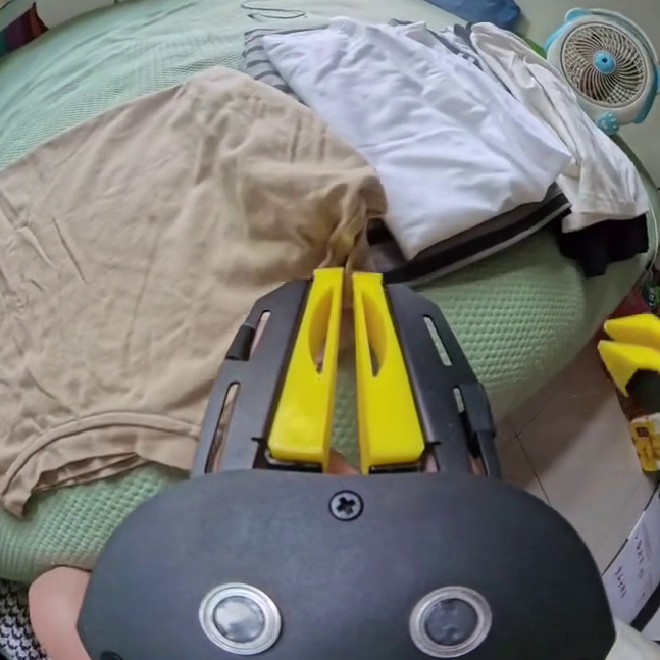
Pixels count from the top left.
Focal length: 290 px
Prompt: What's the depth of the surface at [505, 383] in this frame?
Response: Approx. 11.4 in.

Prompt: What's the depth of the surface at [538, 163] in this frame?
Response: Approx. 8.8 in.

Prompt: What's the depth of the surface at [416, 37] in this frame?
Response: Approx. 11.4 in.

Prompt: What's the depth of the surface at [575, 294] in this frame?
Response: Approx. 12.5 in.

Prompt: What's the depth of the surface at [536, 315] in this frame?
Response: Approx. 11.6 in.

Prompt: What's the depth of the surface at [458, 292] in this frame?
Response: Approx. 11.1 in.

